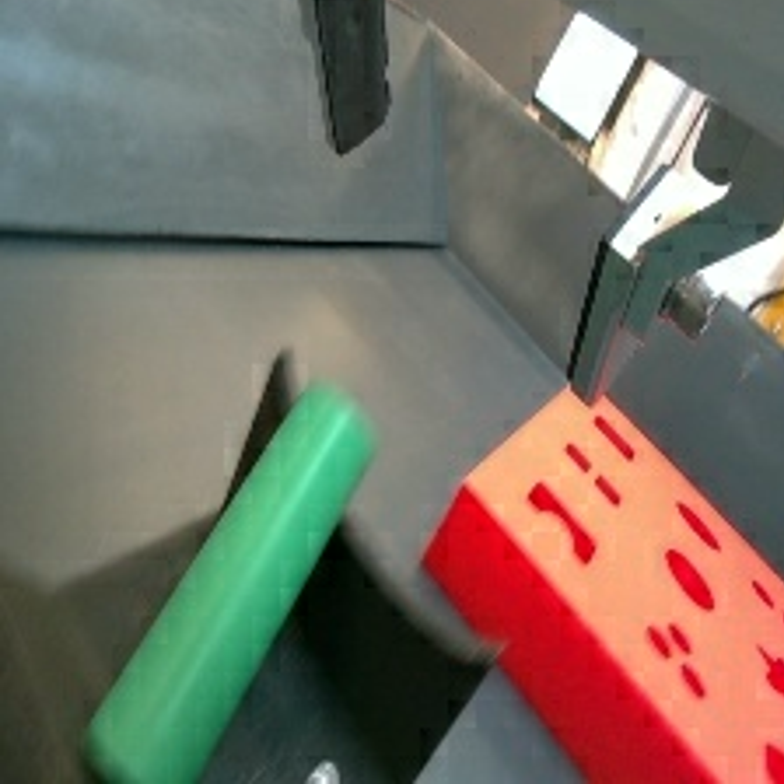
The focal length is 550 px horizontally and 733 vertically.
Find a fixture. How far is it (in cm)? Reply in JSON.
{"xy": [393, 687], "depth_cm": 19.9}
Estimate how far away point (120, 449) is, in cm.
24.4
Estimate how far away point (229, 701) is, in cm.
16.0
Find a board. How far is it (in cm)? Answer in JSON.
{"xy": [666, 607], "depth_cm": 30.3}
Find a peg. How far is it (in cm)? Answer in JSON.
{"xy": [239, 589], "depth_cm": 16.3}
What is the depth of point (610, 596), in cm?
28.1
